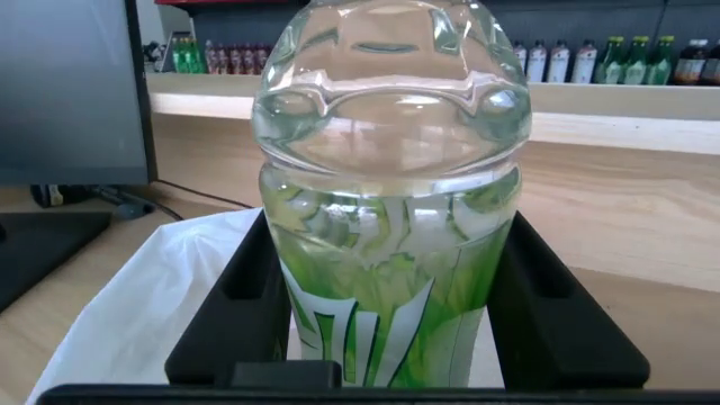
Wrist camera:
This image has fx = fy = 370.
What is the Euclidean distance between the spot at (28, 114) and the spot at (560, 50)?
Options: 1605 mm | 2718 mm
1605 mm
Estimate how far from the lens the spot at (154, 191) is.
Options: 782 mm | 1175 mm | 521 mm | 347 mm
521 mm
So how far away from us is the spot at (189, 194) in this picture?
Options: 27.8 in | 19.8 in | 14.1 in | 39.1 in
19.8 in
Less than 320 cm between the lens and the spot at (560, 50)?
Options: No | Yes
Yes
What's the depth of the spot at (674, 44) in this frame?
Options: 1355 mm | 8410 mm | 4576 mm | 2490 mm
1355 mm
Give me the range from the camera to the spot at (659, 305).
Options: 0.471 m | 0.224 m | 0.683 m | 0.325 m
0.325 m
